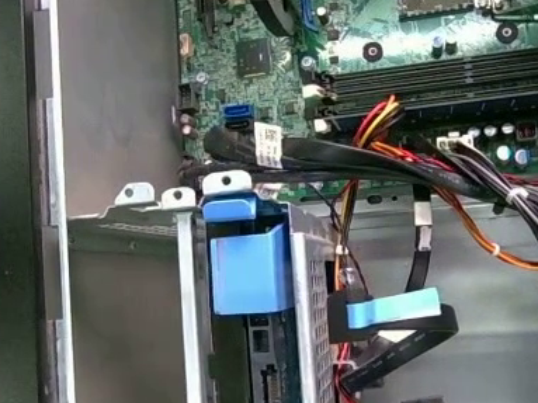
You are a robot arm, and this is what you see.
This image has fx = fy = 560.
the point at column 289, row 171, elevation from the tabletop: 0.082 m
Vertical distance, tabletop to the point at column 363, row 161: 0.086 m
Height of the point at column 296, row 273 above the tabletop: 0.146 m
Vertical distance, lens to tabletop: 0.335 m
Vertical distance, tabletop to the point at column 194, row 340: 0.155 m
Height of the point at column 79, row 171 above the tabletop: 0.121 m
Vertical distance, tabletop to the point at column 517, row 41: 0.016 m
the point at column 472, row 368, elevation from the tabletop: 0.000 m
